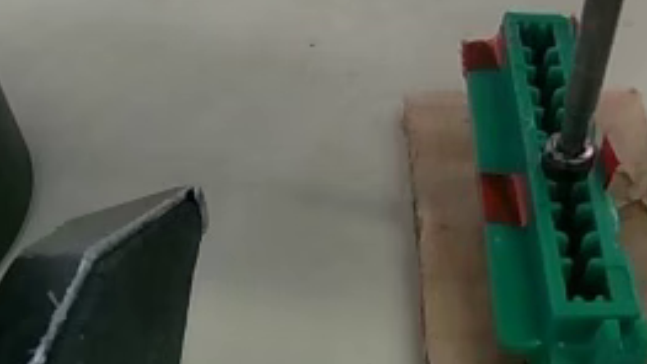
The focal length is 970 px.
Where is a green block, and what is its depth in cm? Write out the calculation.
Position in the image: (564, 291)
Endpoints: (486, 238), (613, 206)
Apparent size = sqrt((613 - 486)^2 + (238 - 206)^2) = 131 px
Real size ≈ 1.3 cm
Depth = focal length * real size / apparent size = 970 * 1.3 / 131 = 9.6 cm
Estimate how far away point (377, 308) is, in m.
0.10
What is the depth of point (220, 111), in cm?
11.9
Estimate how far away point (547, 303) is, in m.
0.09
